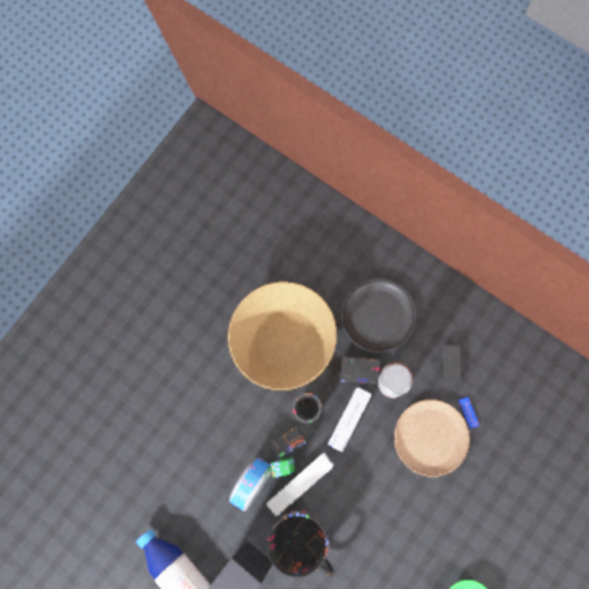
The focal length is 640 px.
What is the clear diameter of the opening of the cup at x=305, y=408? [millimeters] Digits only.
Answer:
43
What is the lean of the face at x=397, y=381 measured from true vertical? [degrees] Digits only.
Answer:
90
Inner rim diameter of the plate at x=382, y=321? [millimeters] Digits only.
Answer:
132
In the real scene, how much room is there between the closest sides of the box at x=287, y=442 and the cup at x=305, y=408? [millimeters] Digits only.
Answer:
16
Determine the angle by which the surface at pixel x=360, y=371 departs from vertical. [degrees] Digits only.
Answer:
90
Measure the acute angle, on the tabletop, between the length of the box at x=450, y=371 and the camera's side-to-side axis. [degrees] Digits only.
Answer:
88
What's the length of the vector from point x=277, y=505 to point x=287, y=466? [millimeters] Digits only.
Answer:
79
